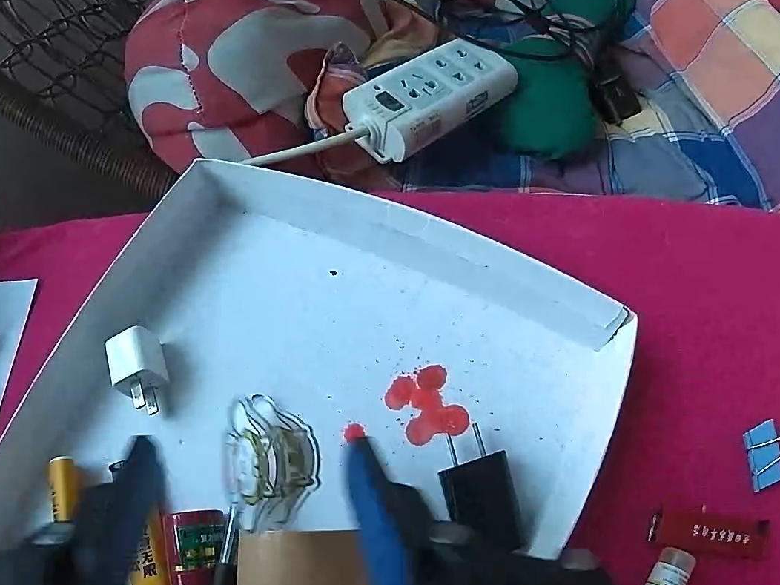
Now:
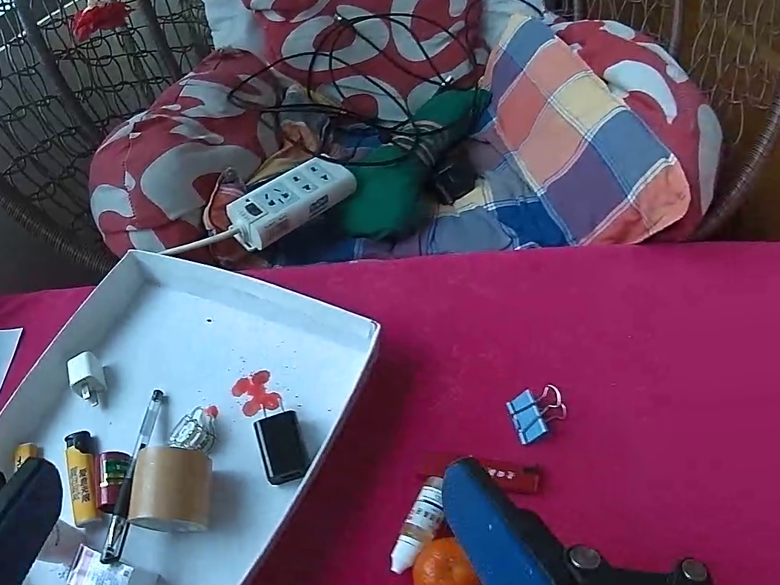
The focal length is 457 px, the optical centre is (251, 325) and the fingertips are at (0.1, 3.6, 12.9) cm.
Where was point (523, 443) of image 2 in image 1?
[754, 491]
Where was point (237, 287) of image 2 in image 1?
[378, 219]
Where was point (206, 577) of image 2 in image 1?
out of view
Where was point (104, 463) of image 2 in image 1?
[178, 532]
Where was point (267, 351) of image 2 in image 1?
[437, 332]
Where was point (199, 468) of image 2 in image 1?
[350, 570]
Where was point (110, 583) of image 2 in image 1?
out of view
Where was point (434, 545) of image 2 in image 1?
out of view
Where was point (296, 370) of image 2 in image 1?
[487, 367]
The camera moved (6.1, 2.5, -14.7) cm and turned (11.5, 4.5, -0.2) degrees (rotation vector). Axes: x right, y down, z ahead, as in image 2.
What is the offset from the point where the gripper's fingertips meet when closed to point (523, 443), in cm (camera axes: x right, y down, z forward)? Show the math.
In image 1: (754, 491)
Lens distortion: too large to triangulate
Estimated depth ≈ 24.9 cm
Right of the camera ≈ 17.5 cm
Down from the camera ≈ 7.6 cm
Offset = (right, down, depth) - fingertips = (17.5, 7.6, 24.9) - (0.1, 3.6, 12.9) = (17.4, 4.0, 12.0) cm
If I closed now, would that point be between the fingertips? no
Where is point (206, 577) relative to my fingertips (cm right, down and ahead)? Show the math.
In image 1: out of view, so can't triangulate
Estimated depth ≈ 26.5 cm
Right of the camera ≈ -2.9 cm
Down from the camera ≈ 16.5 cm
Offset = (right, down, depth) - fingertips = (-2.9, 16.5, 26.5) - (0.1, 3.6, 12.9) = (-3.0, 12.9, 13.6) cm
If I closed now, would that point be between the fingertips? no
